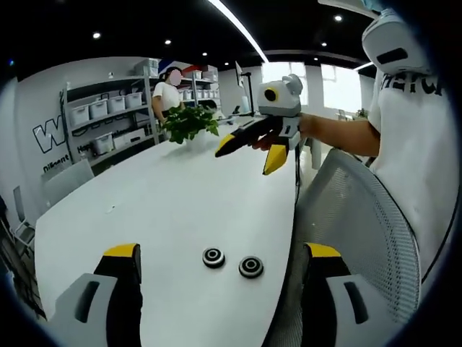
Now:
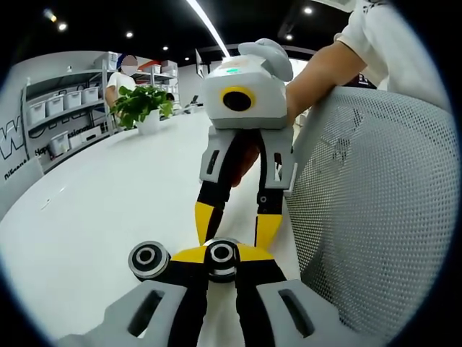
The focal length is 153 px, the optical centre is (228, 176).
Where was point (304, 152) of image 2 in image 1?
[312, 197]
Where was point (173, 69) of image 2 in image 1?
[214, 74]
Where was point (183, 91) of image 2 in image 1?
[225, 95]
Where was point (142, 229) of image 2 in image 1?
[206, 238]
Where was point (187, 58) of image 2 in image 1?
[226, 63]
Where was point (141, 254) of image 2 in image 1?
[210, 253]
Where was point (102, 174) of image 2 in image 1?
[164, 190]
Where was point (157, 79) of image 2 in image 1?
[198, 84]
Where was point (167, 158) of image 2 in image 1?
[218, 184]
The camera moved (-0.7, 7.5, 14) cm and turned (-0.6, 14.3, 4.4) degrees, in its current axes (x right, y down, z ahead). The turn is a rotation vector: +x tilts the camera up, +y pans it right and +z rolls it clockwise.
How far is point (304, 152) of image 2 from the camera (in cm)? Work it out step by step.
Same point in image 1: (312, 197)
Lens distortion: too large to triangulate
Depth by eye ≈ 23.3 cm
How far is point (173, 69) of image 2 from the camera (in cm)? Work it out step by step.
Same point in image 1: (214, 74)
Lens distortion: too large to triangulate
Depth by eye ≈ 329.7 cm
